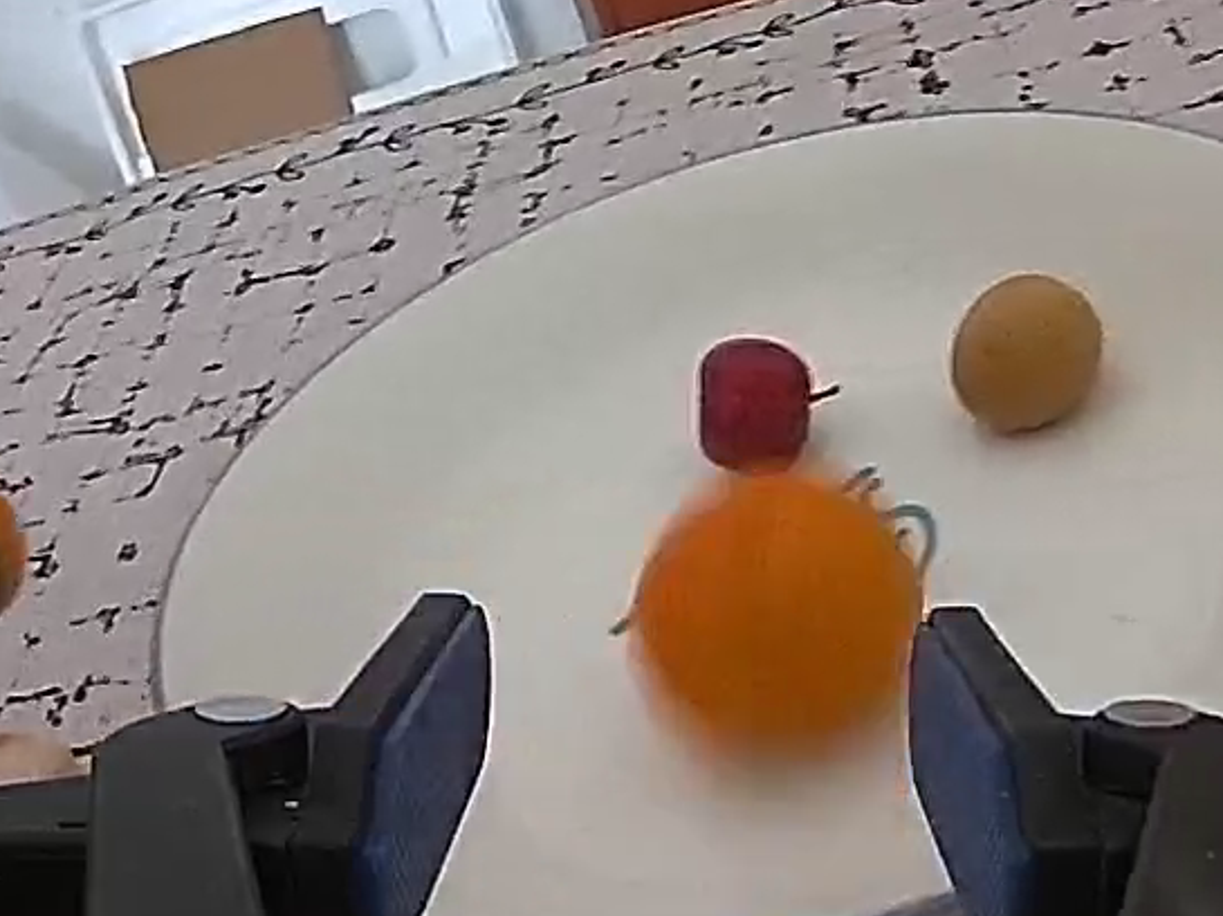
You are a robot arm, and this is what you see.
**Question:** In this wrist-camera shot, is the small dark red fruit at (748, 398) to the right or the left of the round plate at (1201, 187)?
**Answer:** left

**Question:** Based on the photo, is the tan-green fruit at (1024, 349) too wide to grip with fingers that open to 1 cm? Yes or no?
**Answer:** yes

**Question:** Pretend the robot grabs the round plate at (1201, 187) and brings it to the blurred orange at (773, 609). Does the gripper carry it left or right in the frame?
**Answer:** left

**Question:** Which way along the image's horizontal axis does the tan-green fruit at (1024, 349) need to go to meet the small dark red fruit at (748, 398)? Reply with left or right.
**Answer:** left

